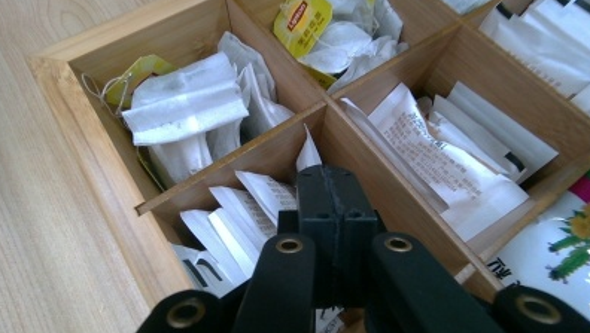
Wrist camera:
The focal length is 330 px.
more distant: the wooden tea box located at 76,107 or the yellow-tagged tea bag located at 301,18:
the yellow-tagged tea bag
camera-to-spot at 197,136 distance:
11cm
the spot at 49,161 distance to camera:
18cm
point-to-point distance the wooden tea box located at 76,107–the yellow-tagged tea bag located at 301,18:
10cm
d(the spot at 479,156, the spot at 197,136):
11cm
